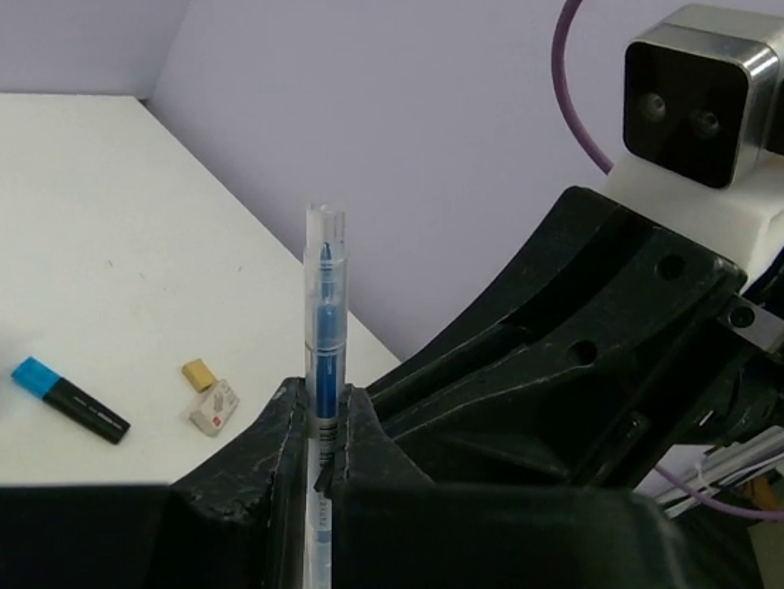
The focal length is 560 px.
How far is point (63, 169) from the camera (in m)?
0.679
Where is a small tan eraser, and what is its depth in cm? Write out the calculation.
Location: (217, 403)
Endpoints: (201, 394), (227, 420)
Apparent size = sqrt((227 - 201)^2 + (420 - 394)^2) = 37 px
Real size ≈ 3.8 cm
Distance = focal length * real size / apparent size = 560 * 3.8 / 37 = 57.5 cm
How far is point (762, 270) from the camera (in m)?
0.165
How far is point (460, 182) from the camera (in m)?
0.746
